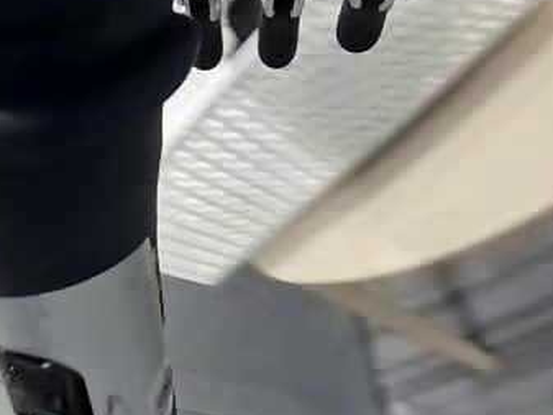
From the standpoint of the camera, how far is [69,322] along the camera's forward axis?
70 millimetres

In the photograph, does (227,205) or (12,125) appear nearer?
(12,125)

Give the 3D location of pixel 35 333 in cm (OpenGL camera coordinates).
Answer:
(-3.4, -1.8, -6.9)

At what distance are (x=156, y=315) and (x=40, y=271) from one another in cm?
2.5

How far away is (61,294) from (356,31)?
13.6 cm

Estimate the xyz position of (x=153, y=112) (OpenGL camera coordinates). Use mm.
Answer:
(-16, 12, -62)

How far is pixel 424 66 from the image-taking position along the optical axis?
1.074 ft

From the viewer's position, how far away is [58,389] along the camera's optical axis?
7.6cm

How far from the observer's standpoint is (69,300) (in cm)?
6.7

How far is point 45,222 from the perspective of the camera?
5.9cm

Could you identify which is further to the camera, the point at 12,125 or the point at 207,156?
the point at 207,156

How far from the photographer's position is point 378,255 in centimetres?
32.5

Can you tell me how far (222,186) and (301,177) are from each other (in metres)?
0.057

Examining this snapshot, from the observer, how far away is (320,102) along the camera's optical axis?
31.7 cm

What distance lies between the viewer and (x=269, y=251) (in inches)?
14.69

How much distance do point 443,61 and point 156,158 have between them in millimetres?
300

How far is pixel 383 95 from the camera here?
330 millimetres

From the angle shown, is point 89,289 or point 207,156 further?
point 207,156

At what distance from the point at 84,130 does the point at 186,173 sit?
0.873ft

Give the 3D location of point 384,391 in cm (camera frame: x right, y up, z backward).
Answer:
(16.0, -27.7, -82.2)
